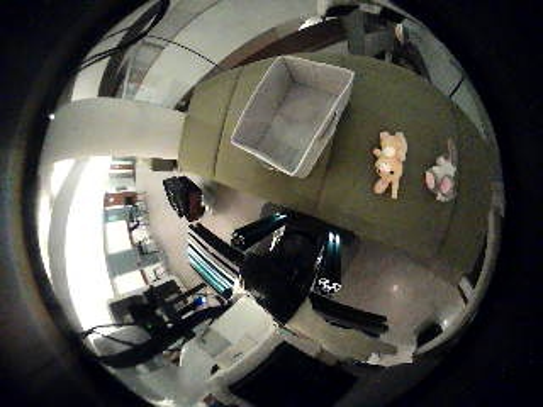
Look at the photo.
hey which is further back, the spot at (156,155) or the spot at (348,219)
spot at (156,155)

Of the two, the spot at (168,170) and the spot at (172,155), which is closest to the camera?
spot at (172,155)

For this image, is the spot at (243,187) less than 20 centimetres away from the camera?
nope

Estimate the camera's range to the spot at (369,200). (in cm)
34.9

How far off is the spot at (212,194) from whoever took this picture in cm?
144.1

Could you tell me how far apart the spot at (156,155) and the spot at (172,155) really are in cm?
17.0

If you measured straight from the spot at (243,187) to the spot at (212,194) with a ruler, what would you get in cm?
101.6

